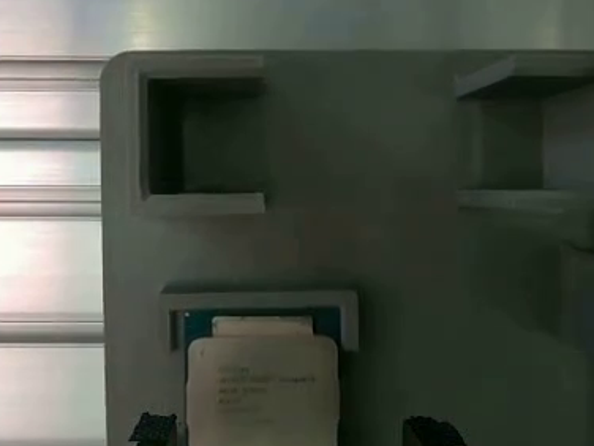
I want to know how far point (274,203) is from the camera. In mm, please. 189 mm
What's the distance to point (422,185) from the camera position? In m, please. 0.193 m
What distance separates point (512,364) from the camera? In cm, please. 20.1 cm
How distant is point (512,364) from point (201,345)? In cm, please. 9.8 cm
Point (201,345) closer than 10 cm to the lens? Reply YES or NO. NO
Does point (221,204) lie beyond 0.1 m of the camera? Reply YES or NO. YES
